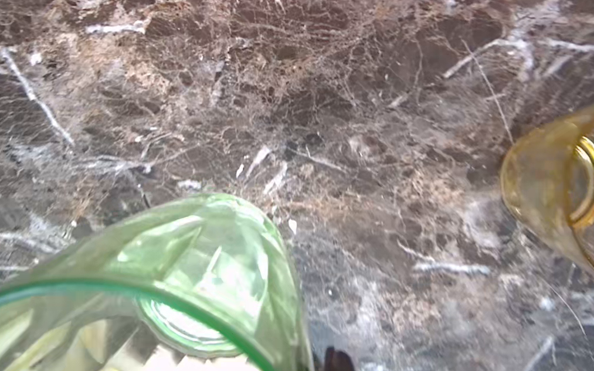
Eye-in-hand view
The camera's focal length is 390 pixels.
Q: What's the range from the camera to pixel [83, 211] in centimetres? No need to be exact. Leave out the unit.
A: 28
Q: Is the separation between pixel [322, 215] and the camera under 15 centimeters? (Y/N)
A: N
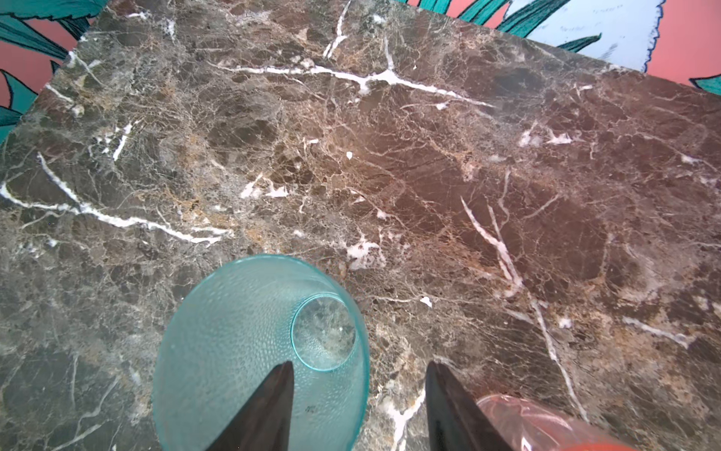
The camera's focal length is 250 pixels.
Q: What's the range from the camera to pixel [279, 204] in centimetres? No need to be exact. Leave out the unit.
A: 23
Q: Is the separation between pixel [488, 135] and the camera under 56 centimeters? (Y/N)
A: Y
